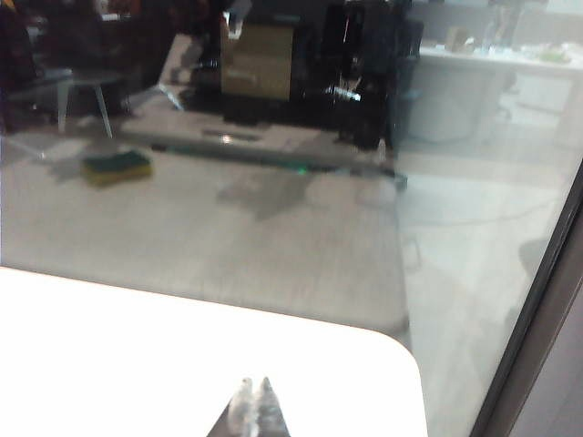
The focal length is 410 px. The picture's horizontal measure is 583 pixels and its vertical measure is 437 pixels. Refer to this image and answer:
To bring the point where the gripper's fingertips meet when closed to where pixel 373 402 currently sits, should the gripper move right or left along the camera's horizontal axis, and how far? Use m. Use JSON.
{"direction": "right", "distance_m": 0.077}

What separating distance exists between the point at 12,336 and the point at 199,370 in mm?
189

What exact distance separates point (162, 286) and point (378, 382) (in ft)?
0.936

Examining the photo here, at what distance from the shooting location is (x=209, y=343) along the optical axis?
1.372 feet

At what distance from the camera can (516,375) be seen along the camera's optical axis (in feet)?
1.476

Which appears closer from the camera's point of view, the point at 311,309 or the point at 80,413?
the point at 80,413

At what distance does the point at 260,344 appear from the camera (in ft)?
1.385

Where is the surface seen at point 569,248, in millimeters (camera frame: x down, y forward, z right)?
(29, 387, 254)

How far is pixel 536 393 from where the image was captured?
0.418 metres

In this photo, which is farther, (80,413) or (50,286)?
(50,286)

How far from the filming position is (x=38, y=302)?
0.450m

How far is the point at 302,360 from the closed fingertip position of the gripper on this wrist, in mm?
329

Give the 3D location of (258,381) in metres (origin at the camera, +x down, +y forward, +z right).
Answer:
(0.151, 0.382, -0.035)

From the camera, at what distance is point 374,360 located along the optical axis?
1.362 feet

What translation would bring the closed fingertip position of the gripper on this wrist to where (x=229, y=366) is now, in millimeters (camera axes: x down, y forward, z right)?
(105, 298, -55)

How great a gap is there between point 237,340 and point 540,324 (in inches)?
12.10

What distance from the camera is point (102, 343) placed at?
1.335 feet

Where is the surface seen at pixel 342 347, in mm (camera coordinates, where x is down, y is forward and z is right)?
(134, 427, 48)

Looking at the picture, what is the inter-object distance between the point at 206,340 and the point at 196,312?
0.145 ft

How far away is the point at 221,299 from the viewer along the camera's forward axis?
0.513 m

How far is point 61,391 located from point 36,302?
135 mm

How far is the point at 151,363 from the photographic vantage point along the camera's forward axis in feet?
1.281

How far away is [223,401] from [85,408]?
0.372 feet
